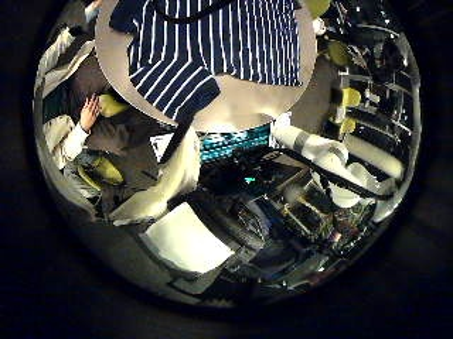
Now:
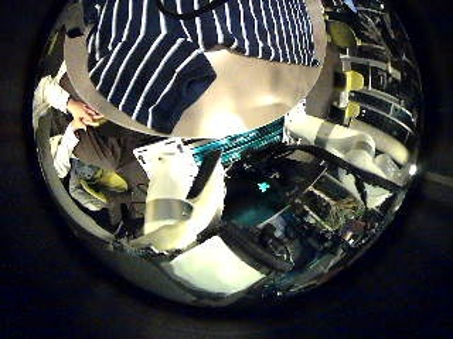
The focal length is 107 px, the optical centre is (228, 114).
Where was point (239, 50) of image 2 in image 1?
[237, 76]
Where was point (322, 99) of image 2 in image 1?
[317, 114]
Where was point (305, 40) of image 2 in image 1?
[290, 66]
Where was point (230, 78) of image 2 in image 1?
[229, 94]
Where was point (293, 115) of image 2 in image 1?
[278, 124]
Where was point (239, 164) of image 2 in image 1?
[230, 159]
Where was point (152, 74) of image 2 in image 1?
[179, 86]
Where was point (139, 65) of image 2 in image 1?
[171, 79]
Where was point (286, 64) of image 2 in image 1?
[271, 85]
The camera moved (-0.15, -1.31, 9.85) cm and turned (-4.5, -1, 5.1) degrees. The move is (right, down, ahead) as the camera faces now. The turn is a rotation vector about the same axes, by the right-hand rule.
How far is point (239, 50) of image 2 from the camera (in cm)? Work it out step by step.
In image 1: (237, 76)
Lens distortion: too large to triangulate
Depth by eye ≈ 17.0 cm
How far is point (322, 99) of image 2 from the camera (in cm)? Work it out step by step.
In image 1: (317, 114)
Lens distortion: too large to triangulate
Depth by eye ≈ 169.6 cm
